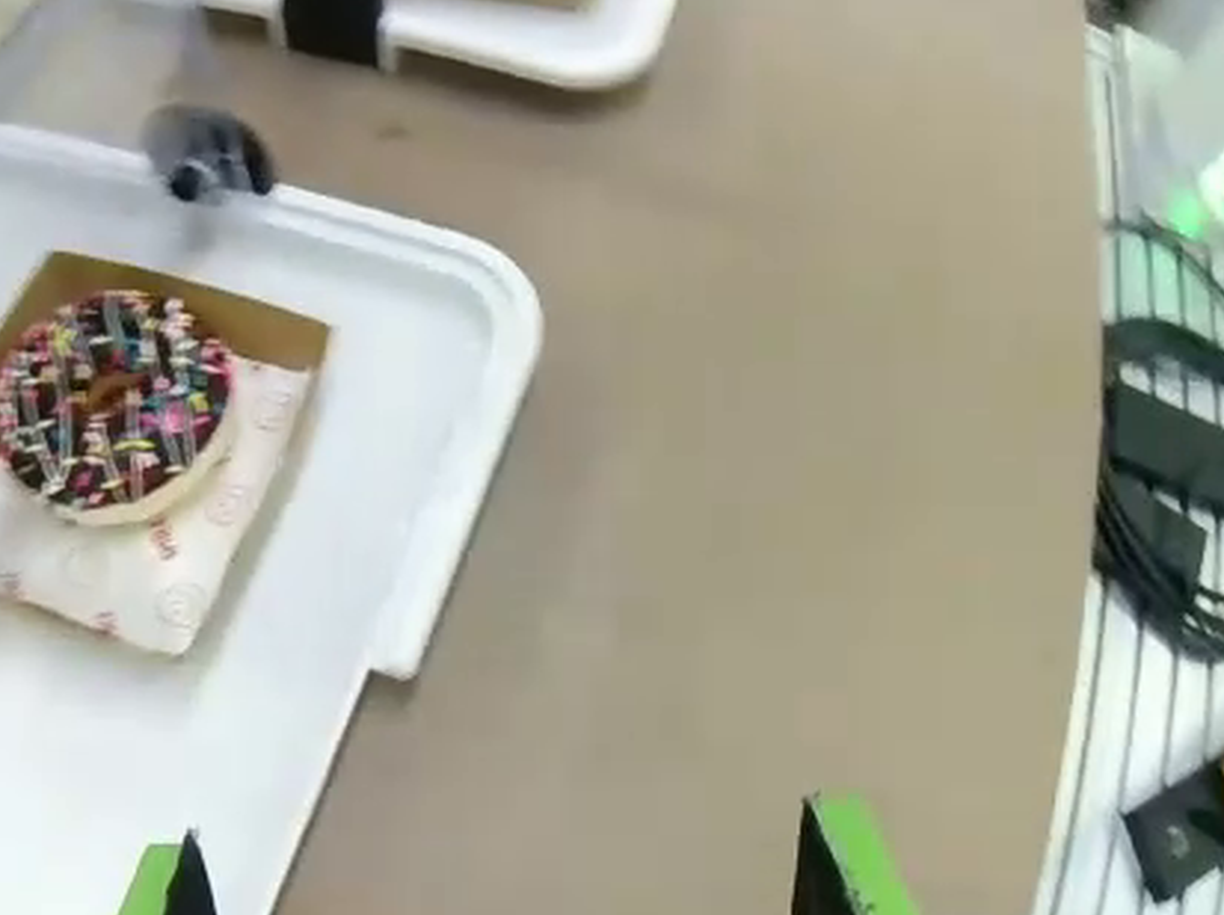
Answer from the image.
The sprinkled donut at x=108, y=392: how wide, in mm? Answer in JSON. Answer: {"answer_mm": 87}
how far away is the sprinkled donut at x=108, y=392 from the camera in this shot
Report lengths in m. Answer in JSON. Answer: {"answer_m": 0.378}
